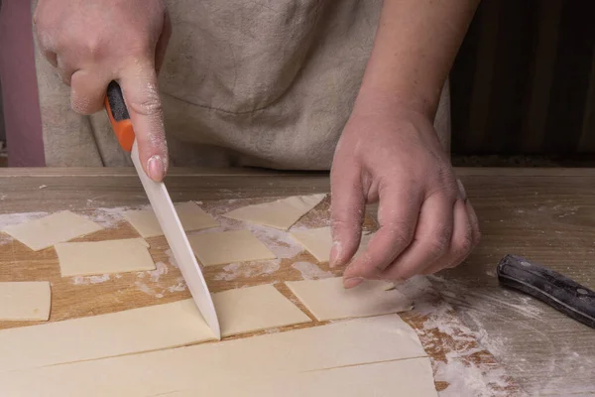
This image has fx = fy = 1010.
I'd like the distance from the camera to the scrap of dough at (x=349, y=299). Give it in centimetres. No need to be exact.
It's roughly 75 centimeters from the lens.
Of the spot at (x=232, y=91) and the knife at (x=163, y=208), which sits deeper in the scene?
Probably the spot at (x=232, y=91).
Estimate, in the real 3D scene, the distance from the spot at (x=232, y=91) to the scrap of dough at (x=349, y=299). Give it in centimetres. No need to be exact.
It's about 27 centimeters.
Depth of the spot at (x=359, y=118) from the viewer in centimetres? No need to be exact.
About 78 centimeters.
